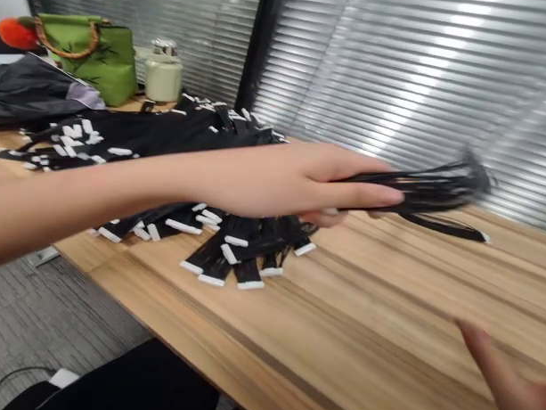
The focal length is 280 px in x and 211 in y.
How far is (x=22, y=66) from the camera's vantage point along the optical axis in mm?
429

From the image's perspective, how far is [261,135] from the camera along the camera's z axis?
1.863 ft

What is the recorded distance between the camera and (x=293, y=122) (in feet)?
9.49

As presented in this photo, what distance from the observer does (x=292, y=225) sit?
0.46 m

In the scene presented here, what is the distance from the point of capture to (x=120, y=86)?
60.1 cm

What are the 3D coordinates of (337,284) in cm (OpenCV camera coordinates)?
(7.9, 13.1, 40.9)

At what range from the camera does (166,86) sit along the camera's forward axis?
686 mm

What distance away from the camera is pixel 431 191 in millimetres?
183

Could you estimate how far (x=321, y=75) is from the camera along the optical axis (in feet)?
10.60

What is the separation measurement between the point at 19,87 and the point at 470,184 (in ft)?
2.31

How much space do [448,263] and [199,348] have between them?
0.39 m

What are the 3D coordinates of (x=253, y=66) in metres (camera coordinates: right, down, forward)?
(-0.046, -0.455, 0.628)

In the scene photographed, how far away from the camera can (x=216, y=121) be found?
51.8 centimetres

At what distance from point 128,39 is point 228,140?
0.41 m

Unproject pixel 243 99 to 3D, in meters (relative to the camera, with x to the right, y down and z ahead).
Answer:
(-0.081, -0.386, 0.719)

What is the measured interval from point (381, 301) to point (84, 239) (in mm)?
394

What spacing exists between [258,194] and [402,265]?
388 millimetres

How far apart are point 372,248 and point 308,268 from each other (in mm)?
125
